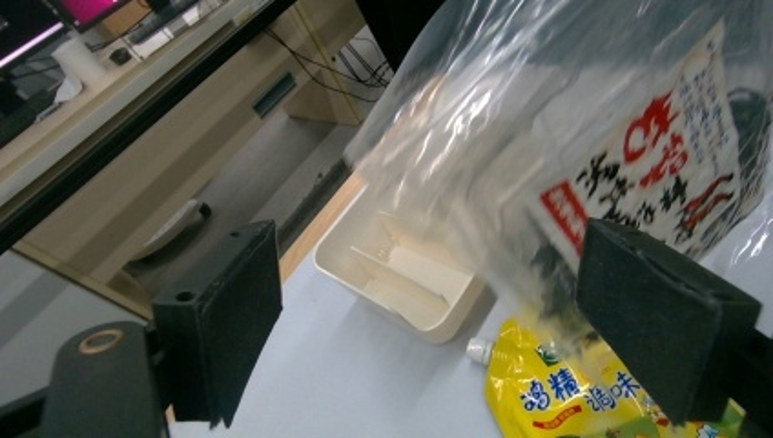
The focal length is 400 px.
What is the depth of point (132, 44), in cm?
124.9
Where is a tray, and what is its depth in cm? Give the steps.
Pixel: (400, 283)
Edge pixels: (334, 226), (467, 320)
Span in the image = sqrt((467 - 334)^2 + (320 - 226)^2) = 163 px
Real span ≈ 16.0 cm
Distance from the camera = focal length * real span / span in the image = 400 * 16.0 / 163 = 39.3 cm
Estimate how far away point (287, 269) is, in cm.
54.8
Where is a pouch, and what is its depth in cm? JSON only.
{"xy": [556, 393], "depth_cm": 30.5}
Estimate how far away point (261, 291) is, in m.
0.088
